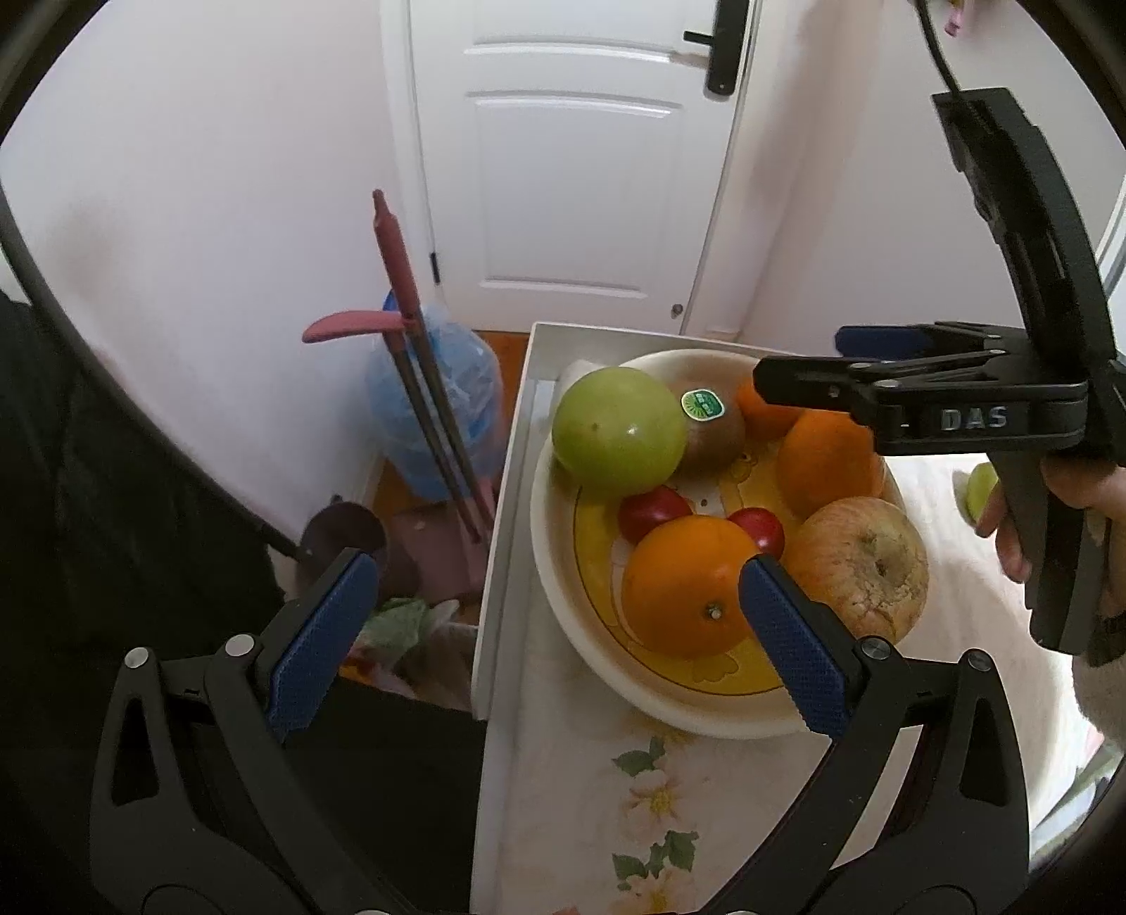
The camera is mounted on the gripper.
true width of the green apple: 5.2 cm
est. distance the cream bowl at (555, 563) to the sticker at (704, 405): 9.9 cm
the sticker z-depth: 19.4 cm
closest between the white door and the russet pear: the russet pear
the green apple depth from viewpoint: 15.1 cm
